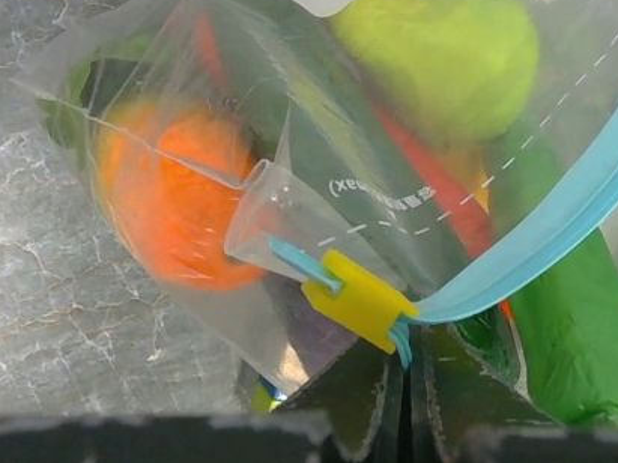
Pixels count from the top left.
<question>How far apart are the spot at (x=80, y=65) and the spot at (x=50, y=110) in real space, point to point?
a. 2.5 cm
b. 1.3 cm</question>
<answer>a.</answer>
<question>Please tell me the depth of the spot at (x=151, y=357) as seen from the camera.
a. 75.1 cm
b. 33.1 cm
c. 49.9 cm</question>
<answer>b.</answer>
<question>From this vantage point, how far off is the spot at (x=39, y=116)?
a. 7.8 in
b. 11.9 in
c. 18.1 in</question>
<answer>b.</answer>
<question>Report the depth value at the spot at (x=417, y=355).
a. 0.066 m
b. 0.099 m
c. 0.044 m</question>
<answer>b.</answer>
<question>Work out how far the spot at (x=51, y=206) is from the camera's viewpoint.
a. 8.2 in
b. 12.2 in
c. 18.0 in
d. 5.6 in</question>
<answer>b.</answer>
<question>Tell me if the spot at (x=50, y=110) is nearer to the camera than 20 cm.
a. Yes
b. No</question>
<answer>b.</answer>
